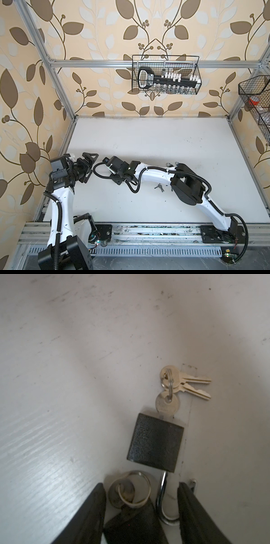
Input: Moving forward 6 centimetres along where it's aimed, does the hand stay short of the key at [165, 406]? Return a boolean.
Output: False
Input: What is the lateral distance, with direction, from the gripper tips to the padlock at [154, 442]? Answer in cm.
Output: 0.9 centimetres to the right.
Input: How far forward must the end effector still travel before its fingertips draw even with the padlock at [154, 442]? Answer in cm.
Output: Roughly 1.3 centimetres.
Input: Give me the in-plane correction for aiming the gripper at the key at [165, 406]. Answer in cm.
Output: 1.8 centimetres to the right, then 3.9 centimetres up.
